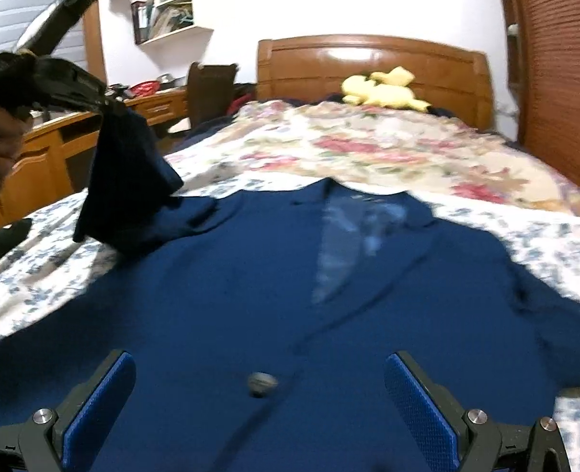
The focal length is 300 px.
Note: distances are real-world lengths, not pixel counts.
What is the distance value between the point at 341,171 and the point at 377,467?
23.65 inches

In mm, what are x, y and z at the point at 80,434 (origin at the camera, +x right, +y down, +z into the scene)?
(-57, 53, 52)

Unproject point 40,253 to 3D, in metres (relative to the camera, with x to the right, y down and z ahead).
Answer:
(-0.426, 0.017, 0.375)

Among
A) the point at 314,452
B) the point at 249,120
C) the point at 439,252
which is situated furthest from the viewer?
the point at 249,120

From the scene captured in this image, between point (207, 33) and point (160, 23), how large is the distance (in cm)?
35.5

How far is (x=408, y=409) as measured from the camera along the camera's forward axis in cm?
8.5

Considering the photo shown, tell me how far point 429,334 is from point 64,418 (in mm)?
259

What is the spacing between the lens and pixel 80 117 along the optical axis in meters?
1.000

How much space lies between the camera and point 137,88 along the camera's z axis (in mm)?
1474

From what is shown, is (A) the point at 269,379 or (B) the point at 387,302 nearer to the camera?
(A) the point at 269,379

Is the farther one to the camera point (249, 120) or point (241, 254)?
point (249, 120)

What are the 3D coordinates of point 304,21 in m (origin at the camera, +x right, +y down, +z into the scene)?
(0.127, -1.389, 1.540)

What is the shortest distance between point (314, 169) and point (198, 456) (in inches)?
24.32

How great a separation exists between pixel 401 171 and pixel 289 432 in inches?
25.25

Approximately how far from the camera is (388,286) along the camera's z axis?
0.294 metres

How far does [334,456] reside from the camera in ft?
0.469

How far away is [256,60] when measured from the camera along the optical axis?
1690 mm

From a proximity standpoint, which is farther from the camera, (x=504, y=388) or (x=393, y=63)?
(x=393, y=63)

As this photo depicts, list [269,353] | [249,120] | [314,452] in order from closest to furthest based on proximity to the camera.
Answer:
[314,452]
[269,353]
[249,120]

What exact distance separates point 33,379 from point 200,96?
1299 mm

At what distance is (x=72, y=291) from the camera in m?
0.298

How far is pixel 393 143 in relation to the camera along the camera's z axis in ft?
3.205

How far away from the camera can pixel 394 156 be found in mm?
800
